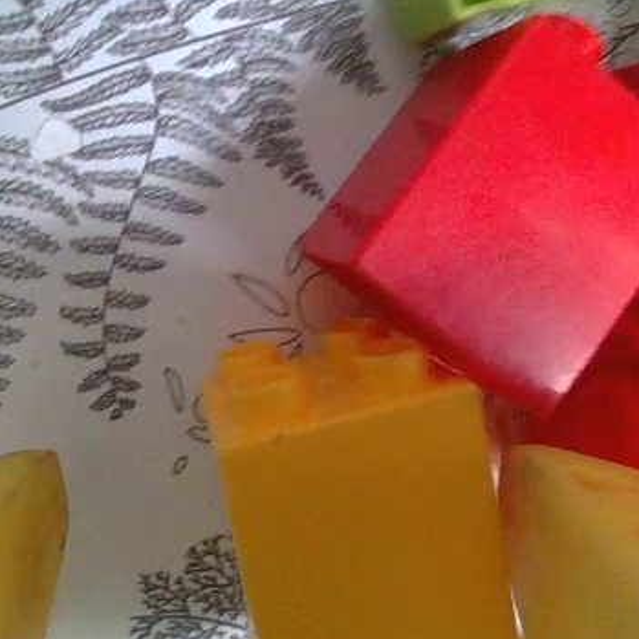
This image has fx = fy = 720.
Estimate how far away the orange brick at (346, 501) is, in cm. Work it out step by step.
True span ~ 3.0 cm
Endpoints: (231, 517), (492, 481)
Apparent span = sqrt((492 - 231)**2 + (517 - 481)**2) = 263 px
Distance from the camera = focal length * true span / apparent span = 720 * 3.0 / 263 = 8.2 cm
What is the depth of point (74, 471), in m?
0.107
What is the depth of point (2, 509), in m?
0.075
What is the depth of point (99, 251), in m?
0.107
